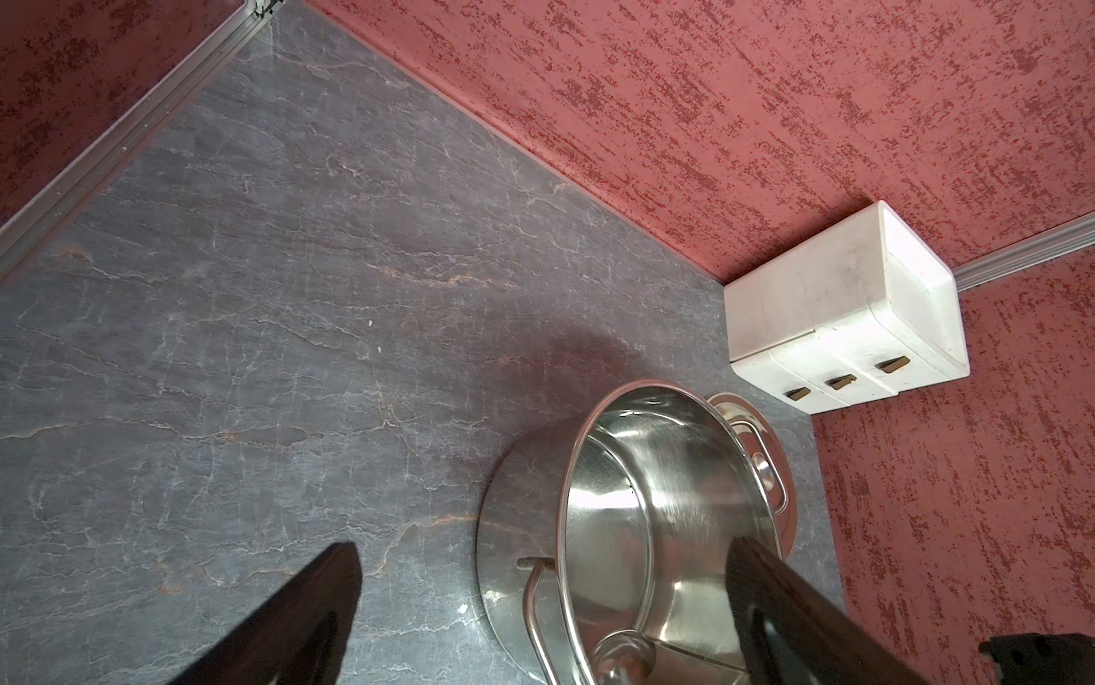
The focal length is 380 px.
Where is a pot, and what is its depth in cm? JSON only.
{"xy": [621, 500], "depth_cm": 49.6}
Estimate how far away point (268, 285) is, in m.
0.37
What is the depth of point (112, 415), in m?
0.29
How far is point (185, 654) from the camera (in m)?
0.27
